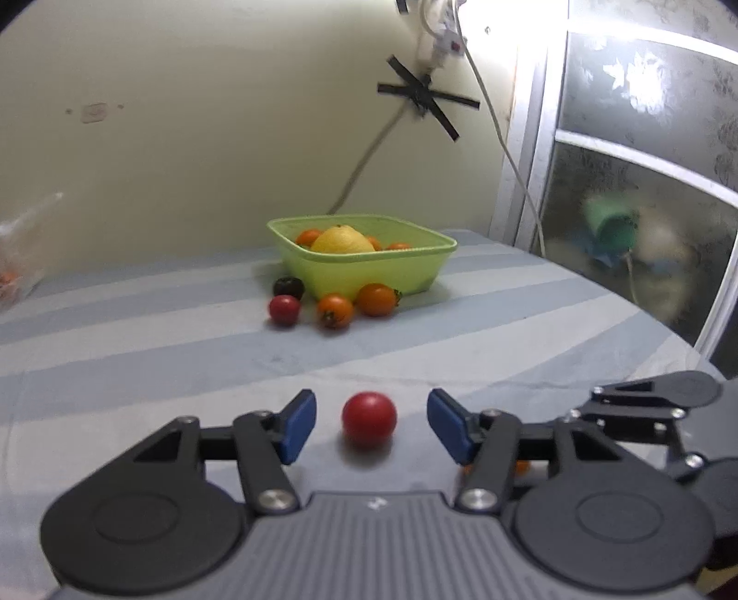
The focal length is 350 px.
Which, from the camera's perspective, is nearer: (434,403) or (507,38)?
(434,403)

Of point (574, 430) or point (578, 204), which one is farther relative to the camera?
point (578, 204)

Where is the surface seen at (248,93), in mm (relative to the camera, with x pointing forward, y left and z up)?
(373, 176, 308)

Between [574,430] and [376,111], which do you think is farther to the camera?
[376,111]

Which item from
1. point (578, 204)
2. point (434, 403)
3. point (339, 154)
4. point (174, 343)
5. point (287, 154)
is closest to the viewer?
point (434, 403)

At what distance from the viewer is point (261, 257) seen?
17.52 inches

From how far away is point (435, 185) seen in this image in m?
0.619

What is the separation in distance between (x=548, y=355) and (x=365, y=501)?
0.906 feet

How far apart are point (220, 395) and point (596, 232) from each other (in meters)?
0.717

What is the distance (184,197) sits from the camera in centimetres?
39.8

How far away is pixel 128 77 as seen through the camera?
26.7cm

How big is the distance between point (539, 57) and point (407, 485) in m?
0.836

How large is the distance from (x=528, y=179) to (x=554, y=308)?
1.450 ft

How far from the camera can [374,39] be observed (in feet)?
1.353

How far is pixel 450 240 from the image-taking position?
37.2 centimetres

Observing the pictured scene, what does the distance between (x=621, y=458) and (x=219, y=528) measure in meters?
0.089

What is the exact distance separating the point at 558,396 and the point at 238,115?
495 mm

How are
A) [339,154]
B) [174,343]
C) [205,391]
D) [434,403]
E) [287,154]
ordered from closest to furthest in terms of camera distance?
[434,403] < [205,391] < [174,343] < [287,154] < [339,154]

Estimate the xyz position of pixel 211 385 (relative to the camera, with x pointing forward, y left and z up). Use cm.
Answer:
(21.0, 11.2, -4.5)

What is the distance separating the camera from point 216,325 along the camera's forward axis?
0.274m

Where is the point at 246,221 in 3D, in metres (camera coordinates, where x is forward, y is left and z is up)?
(0.468, 0.192, 0.141)

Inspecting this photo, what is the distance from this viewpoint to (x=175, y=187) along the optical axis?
1.258 feet

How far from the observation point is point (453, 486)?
16.5cm
